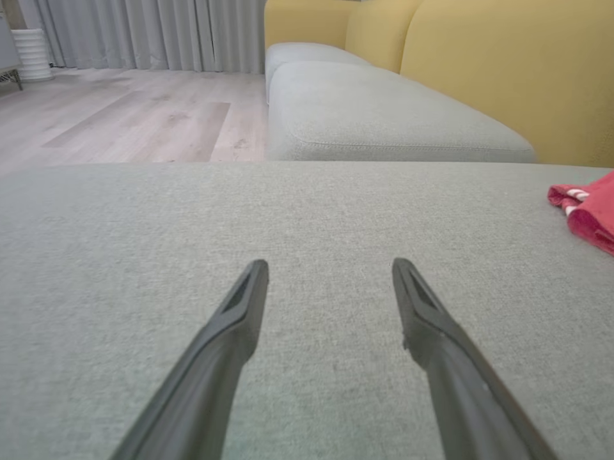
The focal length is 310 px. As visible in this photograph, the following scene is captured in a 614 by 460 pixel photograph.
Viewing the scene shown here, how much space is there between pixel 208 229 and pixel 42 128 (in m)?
1.892

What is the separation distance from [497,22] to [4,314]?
1137mm

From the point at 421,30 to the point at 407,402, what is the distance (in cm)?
150.1

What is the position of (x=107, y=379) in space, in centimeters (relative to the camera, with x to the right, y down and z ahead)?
(-8.8, 6.6, 13.8)

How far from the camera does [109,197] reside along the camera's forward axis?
0.279 meters

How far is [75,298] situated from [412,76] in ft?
4.849

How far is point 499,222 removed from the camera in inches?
9.68

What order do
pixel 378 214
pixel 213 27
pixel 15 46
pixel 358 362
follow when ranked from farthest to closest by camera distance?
pixel 213 27 > pixel 15 46 > pixel 378 214 > pixel 358 362

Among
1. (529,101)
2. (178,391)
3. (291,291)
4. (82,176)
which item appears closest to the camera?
(178,391)

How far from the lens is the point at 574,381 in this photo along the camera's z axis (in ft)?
0.448

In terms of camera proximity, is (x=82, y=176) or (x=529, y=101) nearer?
(x=82, y=176)

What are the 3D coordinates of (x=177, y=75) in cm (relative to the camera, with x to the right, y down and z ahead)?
(-117.4, -140.6, 294.7)

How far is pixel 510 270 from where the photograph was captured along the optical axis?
0.198 metres

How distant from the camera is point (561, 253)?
0.699ft

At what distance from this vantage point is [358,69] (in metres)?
1.129

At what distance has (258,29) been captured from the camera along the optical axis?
3.145 m

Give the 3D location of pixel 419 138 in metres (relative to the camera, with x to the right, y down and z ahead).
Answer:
(0.215, -0.174, 0.588)

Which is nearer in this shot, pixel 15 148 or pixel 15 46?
pixel 15 148

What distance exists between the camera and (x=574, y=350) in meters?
0.149

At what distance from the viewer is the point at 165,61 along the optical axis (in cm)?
321.4

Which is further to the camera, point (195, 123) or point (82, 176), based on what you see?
point (195, 123)

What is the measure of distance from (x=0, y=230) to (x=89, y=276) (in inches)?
4.43

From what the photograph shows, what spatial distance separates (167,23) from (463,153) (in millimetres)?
3448
